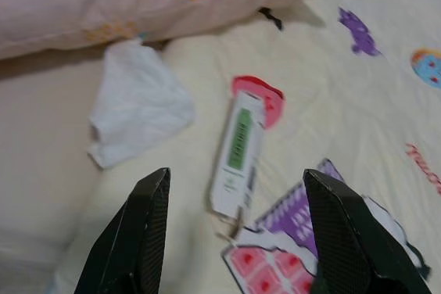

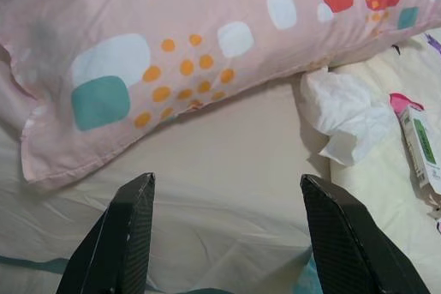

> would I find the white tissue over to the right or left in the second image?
right
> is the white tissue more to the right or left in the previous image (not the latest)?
left
